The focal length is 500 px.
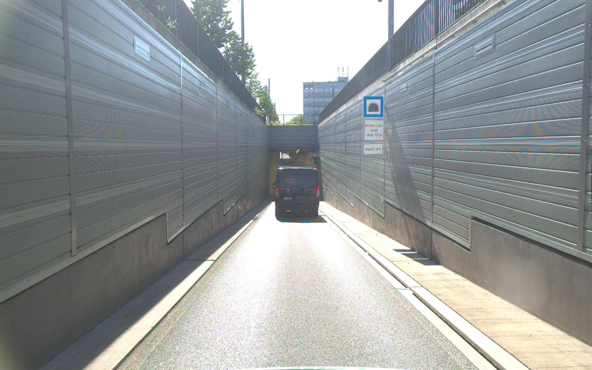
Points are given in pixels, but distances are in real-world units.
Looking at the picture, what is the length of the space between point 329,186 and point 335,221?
15.4m

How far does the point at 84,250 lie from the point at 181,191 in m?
4.44

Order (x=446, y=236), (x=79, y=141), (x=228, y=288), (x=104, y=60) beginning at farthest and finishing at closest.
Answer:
(x=446, y=236)
(x=228, y=288)
(x=104, y=60)
(x=79, y=141)

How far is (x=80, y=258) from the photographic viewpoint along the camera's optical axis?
15.5ft

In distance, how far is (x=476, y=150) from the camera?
7.52 metres

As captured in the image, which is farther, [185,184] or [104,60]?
[185,184]

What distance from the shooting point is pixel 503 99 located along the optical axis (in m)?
6.61

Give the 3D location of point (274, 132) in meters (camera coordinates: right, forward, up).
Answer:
(-2.61, 49.33, 4.66)

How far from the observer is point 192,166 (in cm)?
1039

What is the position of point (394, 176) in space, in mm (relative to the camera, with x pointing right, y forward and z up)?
(2603, 13863, 134)

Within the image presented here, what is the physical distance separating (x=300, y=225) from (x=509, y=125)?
39.9 ft

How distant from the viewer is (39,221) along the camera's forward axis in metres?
3.97

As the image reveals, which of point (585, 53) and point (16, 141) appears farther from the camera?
point (585, 53)

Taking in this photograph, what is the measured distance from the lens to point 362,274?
8.48 meters

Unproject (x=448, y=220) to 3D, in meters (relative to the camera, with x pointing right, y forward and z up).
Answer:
(2.65, 8.94, -0.66)

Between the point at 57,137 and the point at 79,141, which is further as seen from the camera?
the point at 79,141

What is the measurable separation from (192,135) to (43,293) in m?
6.68

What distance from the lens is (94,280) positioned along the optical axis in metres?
5.15

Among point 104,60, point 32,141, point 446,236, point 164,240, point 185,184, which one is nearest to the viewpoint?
point 32,141

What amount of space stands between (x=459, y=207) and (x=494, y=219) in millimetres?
1457

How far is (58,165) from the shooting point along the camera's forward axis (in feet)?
14.1

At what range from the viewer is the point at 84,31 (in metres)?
4.95

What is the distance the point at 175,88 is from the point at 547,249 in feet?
21.0
